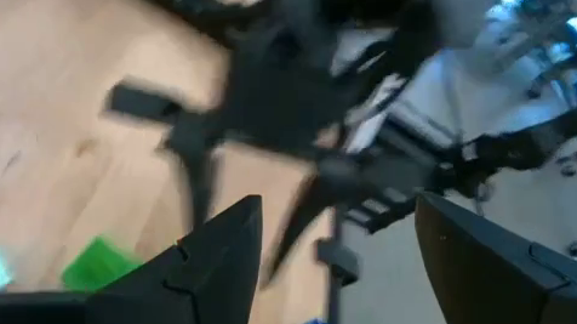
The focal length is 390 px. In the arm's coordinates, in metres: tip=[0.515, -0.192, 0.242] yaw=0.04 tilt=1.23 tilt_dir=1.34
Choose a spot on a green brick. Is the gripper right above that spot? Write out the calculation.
Green brick: pixel (98, 262)
Going straight down, the gripper lands: below the picture
Gap right in the picture ≈ -0.028 m
Gap up in the picture ≈ 0.057 m
Picture right, in the arm's axes = (cos(yaw), sin(yaw)) = (cos(0.04), sin(0.04)) = (0.999, 0.040)
Picture up, in the arm's axes = (-sin(yaw), cos(yaw)) = (-0.040, 0.999)
Move = gap right * picture right + gap up * picture up = -0.028 * (0.999, 0.040) + 0.057 * (-0.040, 0.999) = (-0.030, 0.056) m
Goal = tip + move = (0.515, -0.192) + (-0.030, 0.056) = (0.485, -0.136) m
Distance to move = sqrt((-0.030)^2 + 0.056^2) = 0.064 m
Lined up (within 0.02 m)? 0.064 >= 0.02, so no
